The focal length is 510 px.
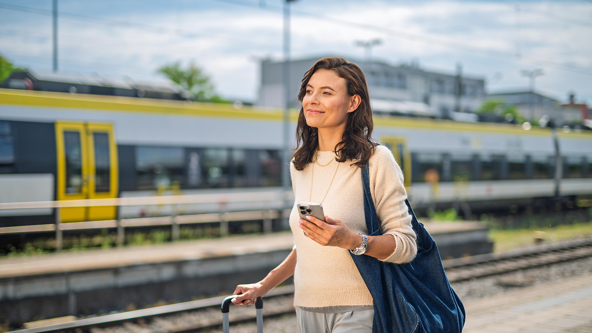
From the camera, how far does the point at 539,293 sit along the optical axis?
24.8ft

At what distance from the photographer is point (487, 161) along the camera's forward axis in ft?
65.6

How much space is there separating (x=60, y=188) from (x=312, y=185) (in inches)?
400

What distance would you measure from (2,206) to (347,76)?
879cm

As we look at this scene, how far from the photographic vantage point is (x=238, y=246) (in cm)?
1011

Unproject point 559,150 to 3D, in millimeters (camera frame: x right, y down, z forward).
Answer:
(11893, -726, 23109)

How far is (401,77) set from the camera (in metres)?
60.6

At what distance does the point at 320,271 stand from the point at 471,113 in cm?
2136

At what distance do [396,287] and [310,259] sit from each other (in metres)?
0.38

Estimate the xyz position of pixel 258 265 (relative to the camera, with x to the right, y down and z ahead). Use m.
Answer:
(-0.67, 1.75, 9.10)

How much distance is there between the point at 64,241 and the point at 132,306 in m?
2.95

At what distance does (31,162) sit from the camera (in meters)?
10.8

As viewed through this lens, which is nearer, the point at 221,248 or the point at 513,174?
the point at 221,248

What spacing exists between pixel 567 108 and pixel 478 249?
995 inches

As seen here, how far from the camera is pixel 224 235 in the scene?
11531 millimetres

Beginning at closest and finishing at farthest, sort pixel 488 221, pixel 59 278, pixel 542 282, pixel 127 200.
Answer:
pixel 59 278 → pixel 542 282 → pixel 127 200 → pixel 488 221

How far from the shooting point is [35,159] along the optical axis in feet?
35.5

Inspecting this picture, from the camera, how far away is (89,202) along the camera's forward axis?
11.0 meters

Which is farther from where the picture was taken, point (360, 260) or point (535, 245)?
point (535, 245)

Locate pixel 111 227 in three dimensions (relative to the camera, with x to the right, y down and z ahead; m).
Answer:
(-3.92, 1.30, 10.86)

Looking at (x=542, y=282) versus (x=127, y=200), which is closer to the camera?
(x=542, y=282)

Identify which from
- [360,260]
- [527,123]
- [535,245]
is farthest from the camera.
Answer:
[527,123]

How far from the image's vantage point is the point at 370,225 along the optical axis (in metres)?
2.00
